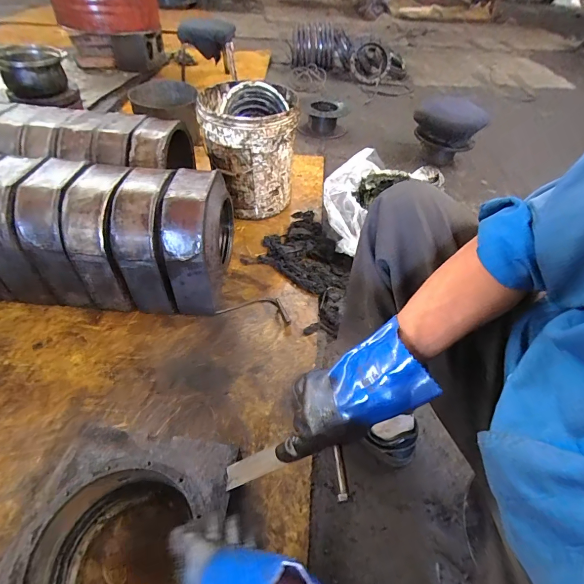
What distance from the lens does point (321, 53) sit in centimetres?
235.9

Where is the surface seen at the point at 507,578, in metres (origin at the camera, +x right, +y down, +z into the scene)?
(0.199, 0.265, 0.320)

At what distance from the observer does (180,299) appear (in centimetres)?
88.5

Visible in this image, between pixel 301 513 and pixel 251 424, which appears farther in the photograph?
pixel 251 424

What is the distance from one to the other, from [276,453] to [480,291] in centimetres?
33.9

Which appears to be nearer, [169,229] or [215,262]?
[169,229]

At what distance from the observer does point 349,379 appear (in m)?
0.424

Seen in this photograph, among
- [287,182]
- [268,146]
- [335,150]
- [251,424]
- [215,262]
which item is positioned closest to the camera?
[251,424]

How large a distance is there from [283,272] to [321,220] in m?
0.296

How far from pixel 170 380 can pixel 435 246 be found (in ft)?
2.076

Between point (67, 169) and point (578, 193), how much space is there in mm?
942

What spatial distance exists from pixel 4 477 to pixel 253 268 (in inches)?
28.52

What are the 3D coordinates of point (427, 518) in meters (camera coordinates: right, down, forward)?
(0.247, 0.414, 0.636)

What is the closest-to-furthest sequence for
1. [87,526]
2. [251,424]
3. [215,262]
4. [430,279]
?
[430,279] < [87,526] < [251,424] < [215,262]

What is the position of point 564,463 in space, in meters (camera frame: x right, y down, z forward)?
(0.178, 0.112, 0.227)

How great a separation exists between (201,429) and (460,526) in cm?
51.8

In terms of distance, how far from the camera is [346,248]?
102.8 cm

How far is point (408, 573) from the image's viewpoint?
0.579m

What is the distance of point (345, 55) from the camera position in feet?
7.992

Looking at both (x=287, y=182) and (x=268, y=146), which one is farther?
(x=287, y=182)

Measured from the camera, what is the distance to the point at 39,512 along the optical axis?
1.734 ft

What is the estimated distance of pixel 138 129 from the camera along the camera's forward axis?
993 millimetres

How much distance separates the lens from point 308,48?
2.396 meters
